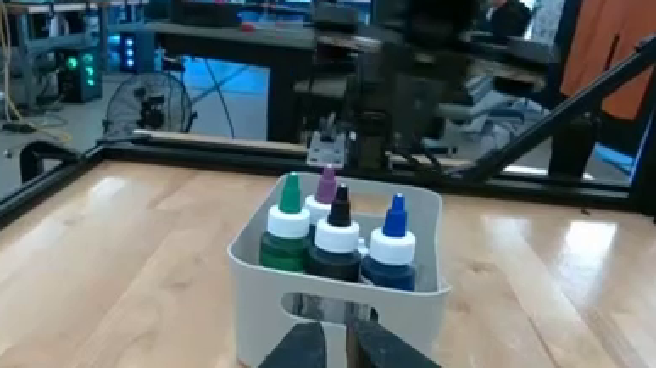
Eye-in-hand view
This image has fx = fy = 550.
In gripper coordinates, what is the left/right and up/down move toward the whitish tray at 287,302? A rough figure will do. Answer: left by 1 cm / down by 10 cm
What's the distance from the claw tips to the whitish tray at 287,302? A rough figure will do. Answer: 23 cm
